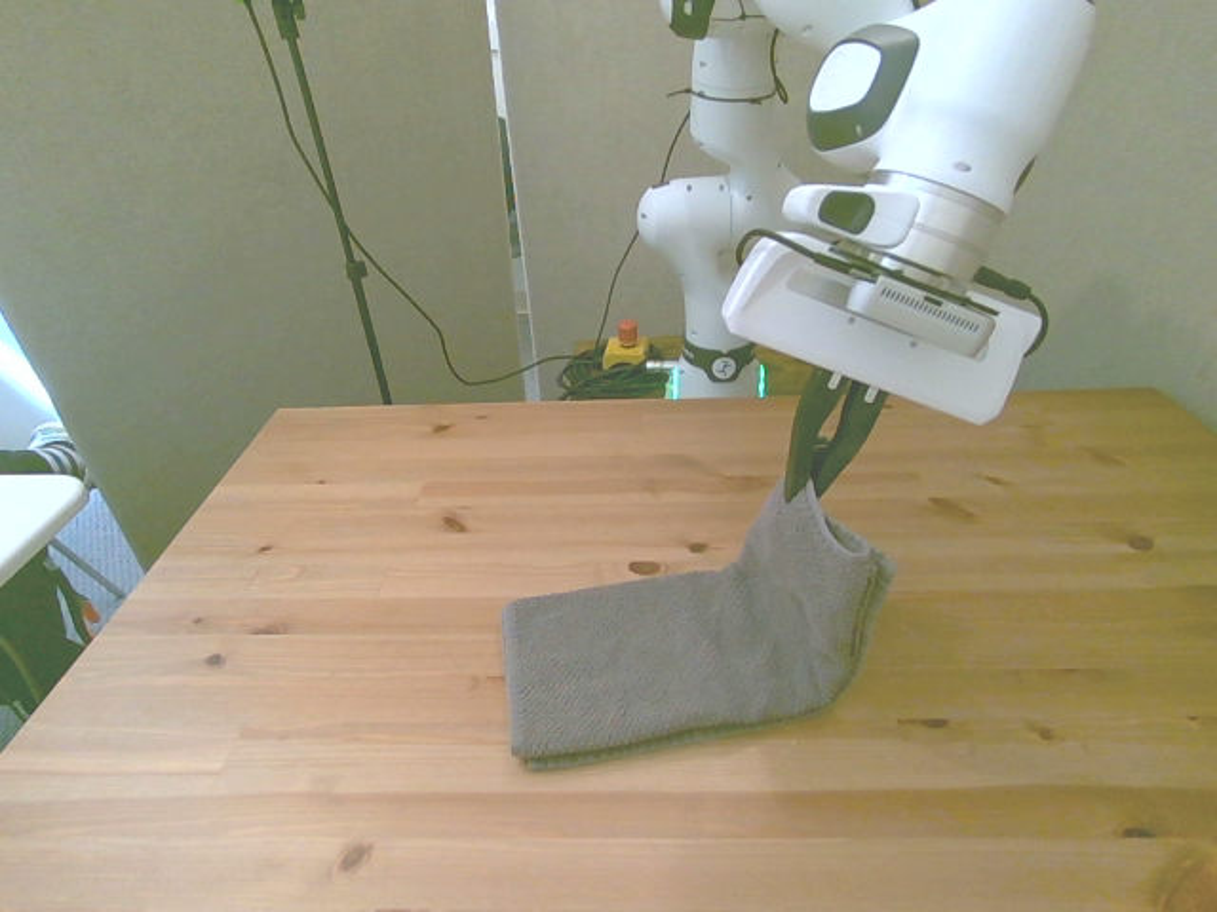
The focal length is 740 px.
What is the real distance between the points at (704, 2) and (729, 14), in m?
0.033
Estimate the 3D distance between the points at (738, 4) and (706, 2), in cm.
3.6
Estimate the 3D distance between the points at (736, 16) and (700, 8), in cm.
4.2
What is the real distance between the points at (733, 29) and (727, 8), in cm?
3.0
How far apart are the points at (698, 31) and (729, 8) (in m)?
0.041
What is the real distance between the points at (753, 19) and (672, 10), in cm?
8.9
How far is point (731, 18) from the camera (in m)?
0.789
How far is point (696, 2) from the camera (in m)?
0.770
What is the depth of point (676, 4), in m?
0.781
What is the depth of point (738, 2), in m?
0.774
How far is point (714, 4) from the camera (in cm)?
77.5
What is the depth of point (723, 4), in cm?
77.6
